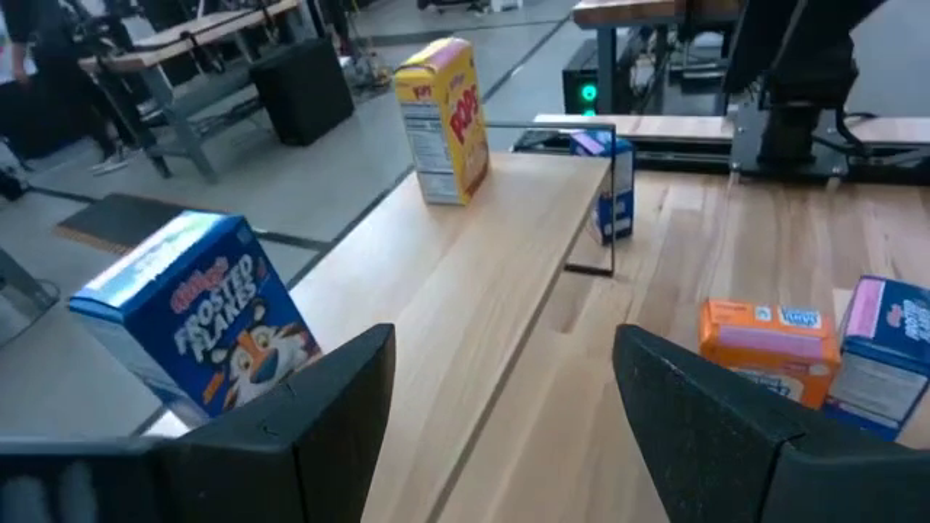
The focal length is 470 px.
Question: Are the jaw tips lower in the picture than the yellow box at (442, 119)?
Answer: Yes.

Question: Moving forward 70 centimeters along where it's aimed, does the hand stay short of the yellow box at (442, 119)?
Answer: No

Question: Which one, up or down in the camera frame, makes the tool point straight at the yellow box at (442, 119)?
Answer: In the picture, up.

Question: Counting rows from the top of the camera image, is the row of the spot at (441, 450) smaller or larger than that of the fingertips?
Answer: The row number is larger for the spot at (441, 450).

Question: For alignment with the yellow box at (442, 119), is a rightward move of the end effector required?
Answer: No

